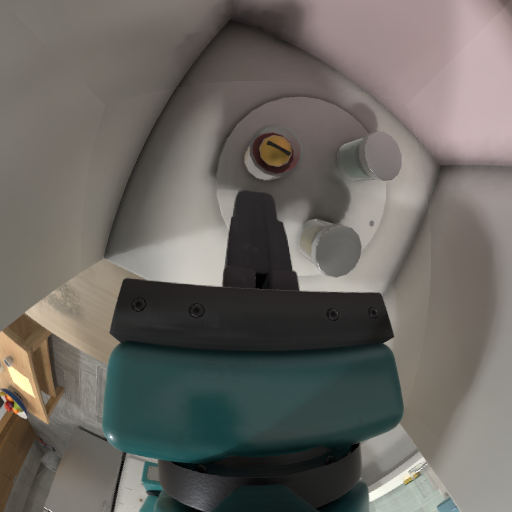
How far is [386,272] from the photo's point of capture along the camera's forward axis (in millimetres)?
220

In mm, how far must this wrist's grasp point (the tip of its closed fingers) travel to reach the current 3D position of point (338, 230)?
60

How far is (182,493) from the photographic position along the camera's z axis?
30 millimetres

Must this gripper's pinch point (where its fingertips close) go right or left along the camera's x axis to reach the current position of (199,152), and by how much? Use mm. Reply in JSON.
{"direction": "left", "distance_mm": 42}

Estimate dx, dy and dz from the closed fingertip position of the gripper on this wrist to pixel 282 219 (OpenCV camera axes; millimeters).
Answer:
(25, -7, 50)

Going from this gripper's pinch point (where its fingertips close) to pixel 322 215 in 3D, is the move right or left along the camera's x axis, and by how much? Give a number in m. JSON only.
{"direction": "right", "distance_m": 0.060}

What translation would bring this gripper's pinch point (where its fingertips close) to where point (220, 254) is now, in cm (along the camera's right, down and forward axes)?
(-2.7, 2.2, 6.0)

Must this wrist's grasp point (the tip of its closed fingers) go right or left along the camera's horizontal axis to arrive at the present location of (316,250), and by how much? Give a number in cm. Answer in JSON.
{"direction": "right", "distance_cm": 4.3}

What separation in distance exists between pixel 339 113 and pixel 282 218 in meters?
0.111

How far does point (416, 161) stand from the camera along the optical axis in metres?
0.190

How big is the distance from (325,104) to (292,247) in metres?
0.132

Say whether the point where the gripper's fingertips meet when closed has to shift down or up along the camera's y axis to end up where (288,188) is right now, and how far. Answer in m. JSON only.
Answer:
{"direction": "up", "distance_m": 0.032}

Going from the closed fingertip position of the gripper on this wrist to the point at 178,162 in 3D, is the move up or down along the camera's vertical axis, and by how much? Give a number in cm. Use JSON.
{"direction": "up", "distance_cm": 5.4}

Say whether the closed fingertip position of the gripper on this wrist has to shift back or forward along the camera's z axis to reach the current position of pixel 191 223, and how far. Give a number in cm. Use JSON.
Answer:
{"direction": "forward", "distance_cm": 5.0}

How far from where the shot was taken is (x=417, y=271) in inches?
7.63

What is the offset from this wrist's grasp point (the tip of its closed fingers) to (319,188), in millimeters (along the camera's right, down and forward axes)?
(57, -34, 47)

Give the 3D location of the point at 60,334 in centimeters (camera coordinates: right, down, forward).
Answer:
(-28.9, 11.6, 22.5)

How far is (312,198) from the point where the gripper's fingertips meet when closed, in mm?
75

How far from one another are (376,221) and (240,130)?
0.487 feet

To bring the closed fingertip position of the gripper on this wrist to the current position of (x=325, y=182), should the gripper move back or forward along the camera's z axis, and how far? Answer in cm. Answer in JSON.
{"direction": "forward", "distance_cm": 4.6}
